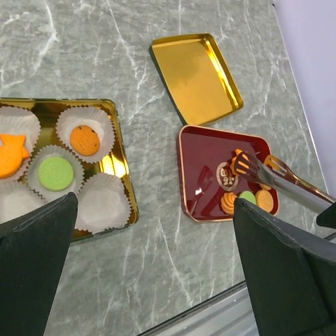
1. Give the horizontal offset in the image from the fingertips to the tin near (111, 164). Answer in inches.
Close to 2.7in left.
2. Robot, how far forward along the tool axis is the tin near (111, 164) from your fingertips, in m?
Around 0.163m to go.
